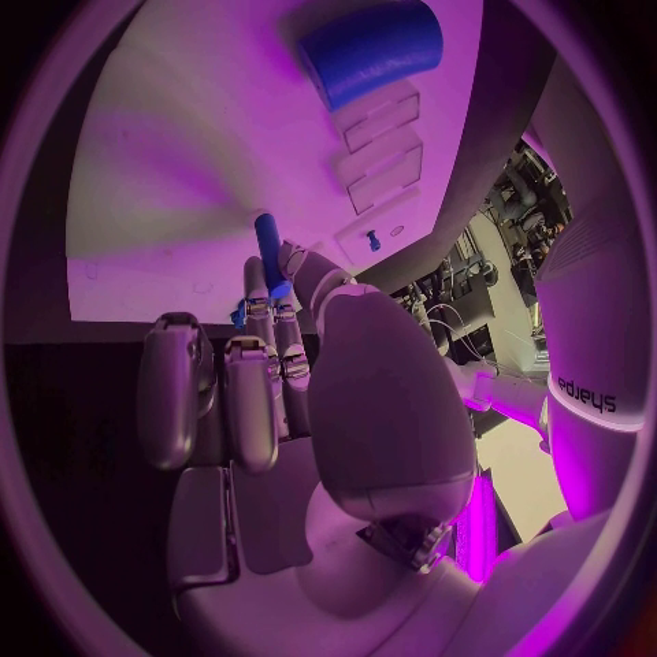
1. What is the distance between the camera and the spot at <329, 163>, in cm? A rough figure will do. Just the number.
12
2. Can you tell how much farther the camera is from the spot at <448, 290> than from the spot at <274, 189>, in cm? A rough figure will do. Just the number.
123
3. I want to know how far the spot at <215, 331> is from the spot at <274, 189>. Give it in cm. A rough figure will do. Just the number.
29
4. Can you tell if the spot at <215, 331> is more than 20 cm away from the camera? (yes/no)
yes
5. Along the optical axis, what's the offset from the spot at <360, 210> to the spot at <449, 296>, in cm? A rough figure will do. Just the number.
119
